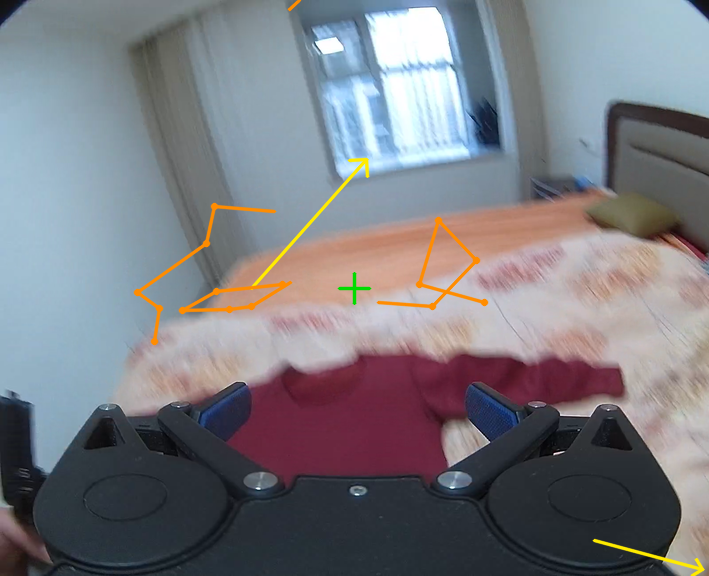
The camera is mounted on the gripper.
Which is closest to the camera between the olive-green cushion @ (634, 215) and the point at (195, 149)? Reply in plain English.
That's the olive-green cushion @ (634, 215).
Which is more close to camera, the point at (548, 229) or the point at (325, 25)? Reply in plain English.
The point at (548, 229) is nearer the lens.
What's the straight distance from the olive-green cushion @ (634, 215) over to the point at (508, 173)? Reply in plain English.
It's about 1.69 m.
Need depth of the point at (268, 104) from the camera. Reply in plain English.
2.16 m.
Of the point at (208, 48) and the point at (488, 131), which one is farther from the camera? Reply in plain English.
The point at (488, 131), it's more distant.
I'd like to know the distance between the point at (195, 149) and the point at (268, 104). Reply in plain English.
Just about 0.68 m.
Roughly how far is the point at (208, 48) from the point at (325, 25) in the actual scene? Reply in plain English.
That's roughly 1.14 m.
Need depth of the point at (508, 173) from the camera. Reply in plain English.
Looks like 2.48 m.
